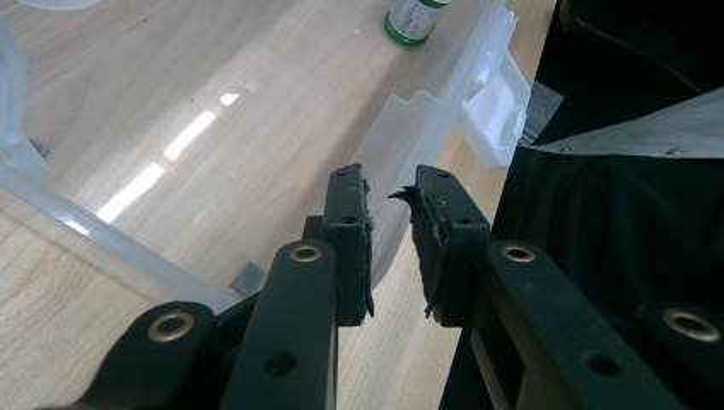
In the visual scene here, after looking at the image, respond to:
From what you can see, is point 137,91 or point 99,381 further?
point 137,91

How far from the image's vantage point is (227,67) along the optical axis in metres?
0.236

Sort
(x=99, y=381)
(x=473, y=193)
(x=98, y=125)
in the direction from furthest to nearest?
(x=473, y=193) > (x=98, y=125) > (x=99, y=381)

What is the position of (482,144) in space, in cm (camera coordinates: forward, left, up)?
(17.9, -5.8, 2.9)

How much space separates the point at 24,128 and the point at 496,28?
235 millimetres

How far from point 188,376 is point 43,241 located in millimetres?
160

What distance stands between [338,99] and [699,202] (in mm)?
251

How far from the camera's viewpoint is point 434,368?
0.650 feet

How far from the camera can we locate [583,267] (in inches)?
9.43

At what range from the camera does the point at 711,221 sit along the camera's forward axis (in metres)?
0.230

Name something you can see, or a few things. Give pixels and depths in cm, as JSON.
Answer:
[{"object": "green-capped bottle", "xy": [412, 19], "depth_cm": 28.4}]

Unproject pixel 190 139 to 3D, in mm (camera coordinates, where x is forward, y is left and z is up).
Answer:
(206, 96, 37)

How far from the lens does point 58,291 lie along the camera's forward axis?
15.6 centimetres

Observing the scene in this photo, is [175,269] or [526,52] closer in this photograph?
[175,269]

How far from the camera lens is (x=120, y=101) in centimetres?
20.1

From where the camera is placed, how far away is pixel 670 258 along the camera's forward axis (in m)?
0.223

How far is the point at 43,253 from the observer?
160mm
